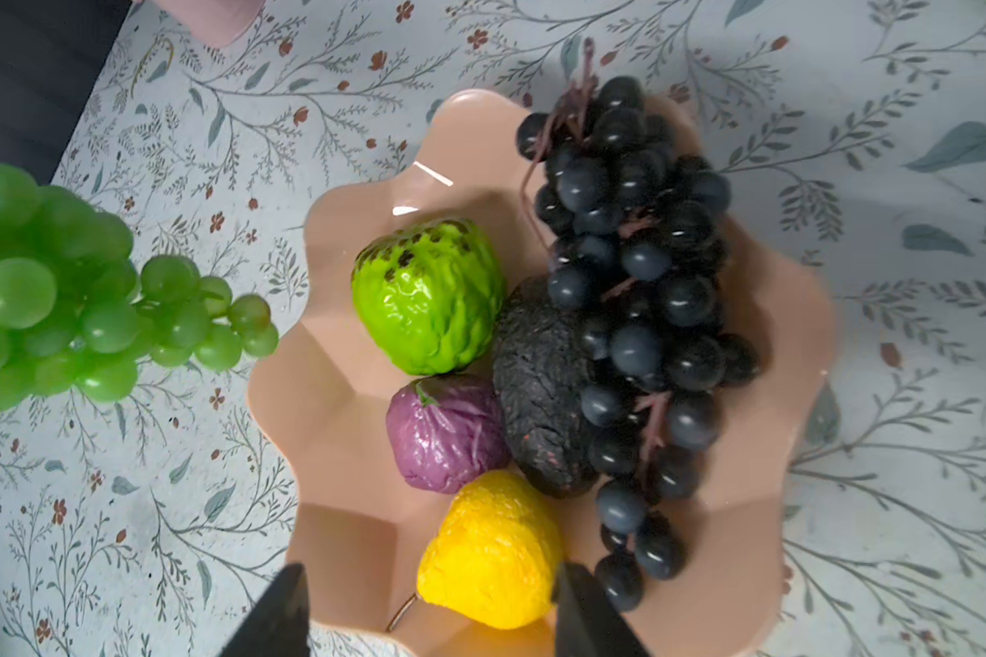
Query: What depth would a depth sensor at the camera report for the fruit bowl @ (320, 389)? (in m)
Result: 0.292
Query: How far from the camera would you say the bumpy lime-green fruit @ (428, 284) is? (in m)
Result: 0.237
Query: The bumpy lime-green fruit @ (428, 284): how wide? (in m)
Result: 0.067
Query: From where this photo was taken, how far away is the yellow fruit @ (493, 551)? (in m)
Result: 0.203
